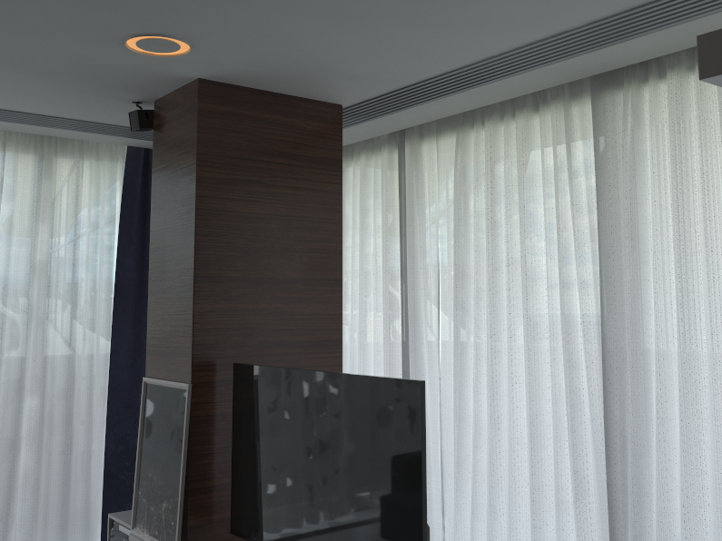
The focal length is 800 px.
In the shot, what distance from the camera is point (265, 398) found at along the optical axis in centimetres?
329

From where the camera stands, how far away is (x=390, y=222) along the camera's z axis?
4.82m

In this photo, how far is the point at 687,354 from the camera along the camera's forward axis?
3.21m

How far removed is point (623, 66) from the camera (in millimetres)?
3389

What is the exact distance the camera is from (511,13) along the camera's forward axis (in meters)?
2.77

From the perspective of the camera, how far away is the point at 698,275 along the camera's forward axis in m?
3.22

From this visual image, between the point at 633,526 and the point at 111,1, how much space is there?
113 inches

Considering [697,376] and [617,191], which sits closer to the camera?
[697,376]

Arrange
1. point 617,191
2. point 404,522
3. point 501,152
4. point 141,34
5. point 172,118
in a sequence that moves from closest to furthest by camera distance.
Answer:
point 404,522 < point 141,34 < point 617,191 < point 172,118 < point 501,152

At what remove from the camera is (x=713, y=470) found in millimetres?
3145

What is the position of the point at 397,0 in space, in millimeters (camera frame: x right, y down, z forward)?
(123, -915, 2655)

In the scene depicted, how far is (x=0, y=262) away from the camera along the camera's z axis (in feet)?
15.3

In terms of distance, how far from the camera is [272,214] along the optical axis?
3.77 m

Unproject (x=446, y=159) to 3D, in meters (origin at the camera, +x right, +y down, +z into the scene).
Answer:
(0.48, -0.62, 4.45)

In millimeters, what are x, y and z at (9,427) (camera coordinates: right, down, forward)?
(-1970, 877, 4649)

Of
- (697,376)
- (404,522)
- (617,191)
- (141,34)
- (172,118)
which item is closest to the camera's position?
(404,522)

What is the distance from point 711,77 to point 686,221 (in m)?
2.39

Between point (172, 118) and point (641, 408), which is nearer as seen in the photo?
point (641, 408)

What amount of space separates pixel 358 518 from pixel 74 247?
2.85 metres

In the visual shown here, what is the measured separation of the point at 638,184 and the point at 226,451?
2.13m

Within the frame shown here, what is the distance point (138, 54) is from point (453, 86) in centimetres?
141

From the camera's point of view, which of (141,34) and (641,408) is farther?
(641,408)

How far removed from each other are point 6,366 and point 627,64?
3708 millimetres
